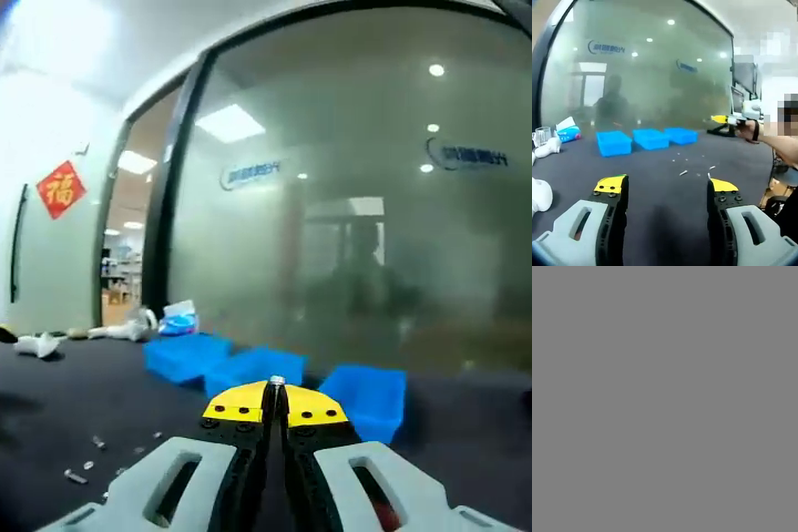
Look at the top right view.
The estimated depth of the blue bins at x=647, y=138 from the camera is 0.455 m.
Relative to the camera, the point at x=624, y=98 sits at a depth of 0.651 m.
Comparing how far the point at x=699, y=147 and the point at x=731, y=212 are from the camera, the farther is the point at x=699, y=147.
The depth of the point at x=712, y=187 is 0.084 m.
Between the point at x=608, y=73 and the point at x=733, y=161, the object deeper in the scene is the point at x=608, y=73.
